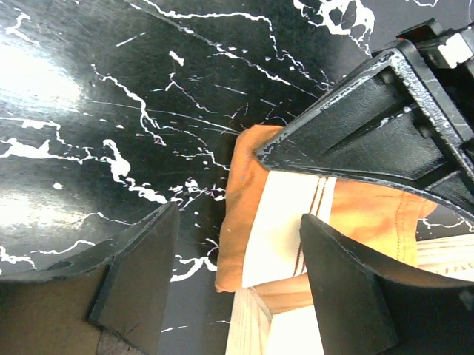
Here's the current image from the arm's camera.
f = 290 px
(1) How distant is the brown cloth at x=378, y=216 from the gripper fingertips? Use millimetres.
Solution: 109 mm
